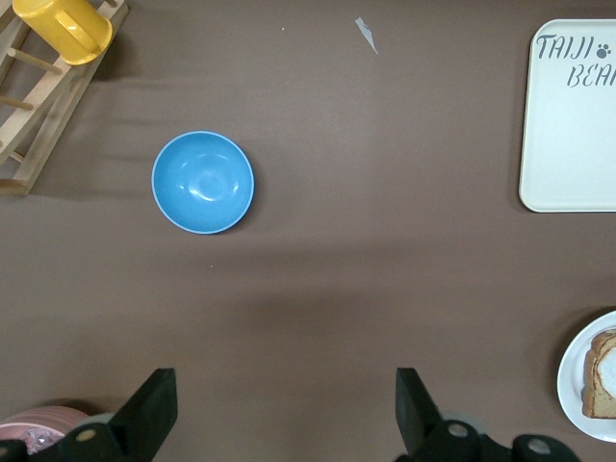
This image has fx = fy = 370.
Operator: Relative to the gripper's current aim, how far over and up or down is the blue bowl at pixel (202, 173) (inches)?
Robot: left by 5.7 inches, then up by 4.6 inches
Operator: What is the depth value of the blue bowl (inches)?
Robot: 20.9 inches
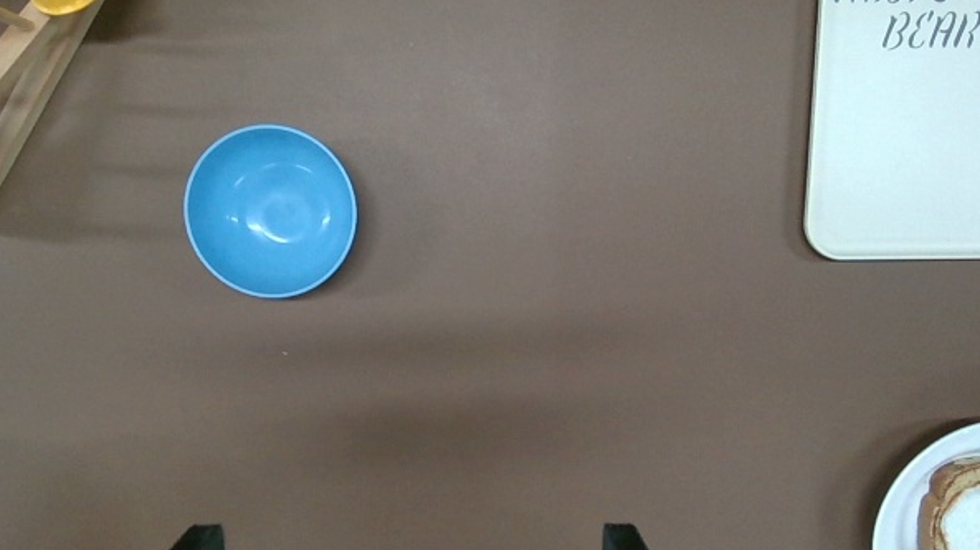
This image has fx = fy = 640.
Operator: Relative to the gripper's current aim, how far over and up or down is the blue bowl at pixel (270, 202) (inches)?
Robot: left by 5.8 inches, then up by 4.3 inches
Operator: What is the depth value of the blue bowl (inches)?
Robot: 21.3 inches
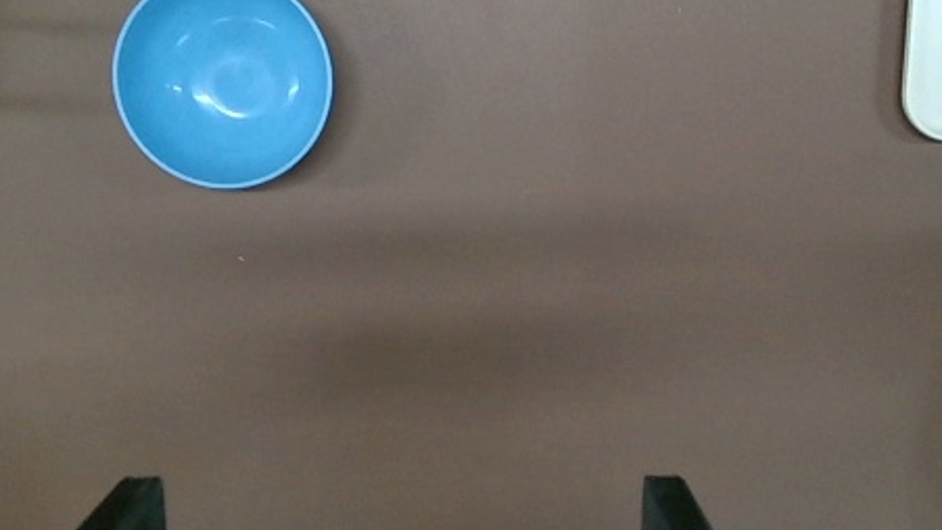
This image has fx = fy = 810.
Operator: Relative to the gripper's current aim, how far over and up or down is the blue bowl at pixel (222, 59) (inches)?
Robot: left by 5.8 inches, then up by 4.5 inches
Operator: What is the depth value of the blue bowl (inches)?
Robot: 21.1 inches
